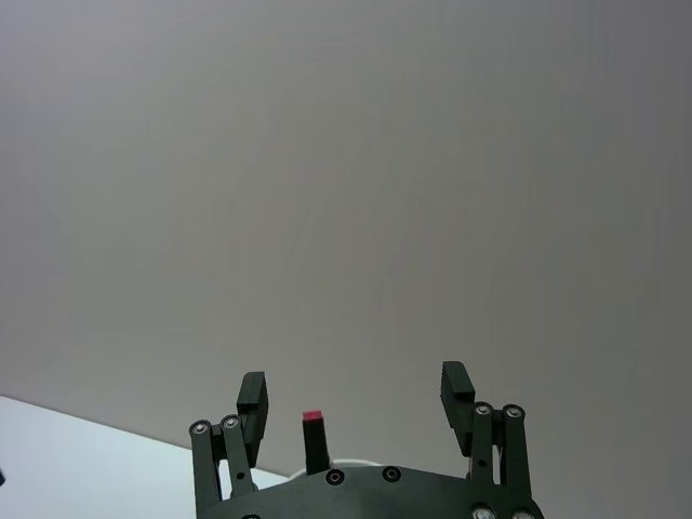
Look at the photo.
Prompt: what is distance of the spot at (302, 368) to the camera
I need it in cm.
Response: 40.3 cm

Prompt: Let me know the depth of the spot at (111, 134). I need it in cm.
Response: 46.3 cm

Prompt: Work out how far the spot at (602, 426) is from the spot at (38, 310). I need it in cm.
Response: 70.0 cm

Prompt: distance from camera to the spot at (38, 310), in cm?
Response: 61.2 cm

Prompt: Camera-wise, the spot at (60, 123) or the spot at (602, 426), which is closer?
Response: the spot at (602, 426)

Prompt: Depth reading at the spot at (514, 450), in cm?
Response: 12.8 cm

